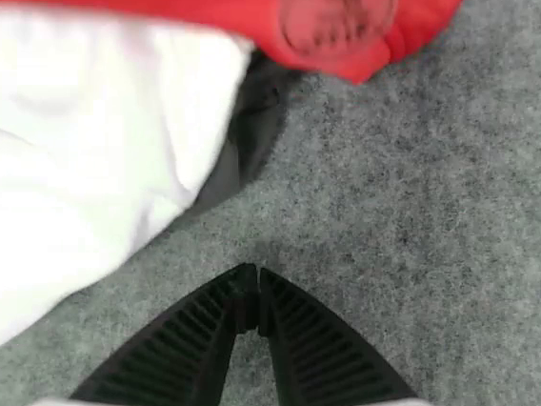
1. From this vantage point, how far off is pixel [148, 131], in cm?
11.7 centimeters.
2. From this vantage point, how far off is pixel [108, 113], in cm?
11.8 centimeters.
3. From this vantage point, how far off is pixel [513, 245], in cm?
14.4 centimeters.
